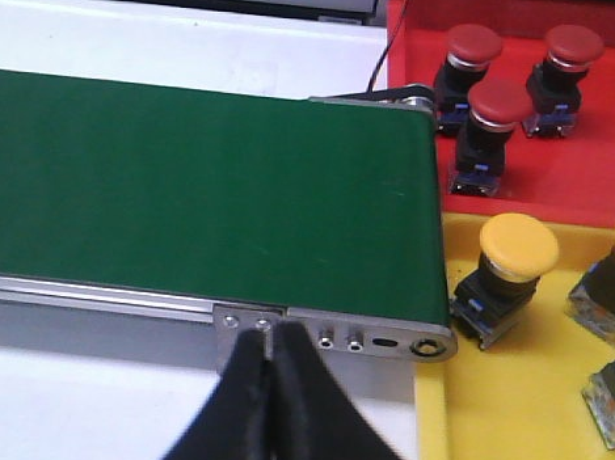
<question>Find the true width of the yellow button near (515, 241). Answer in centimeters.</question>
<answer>3.6</answer>
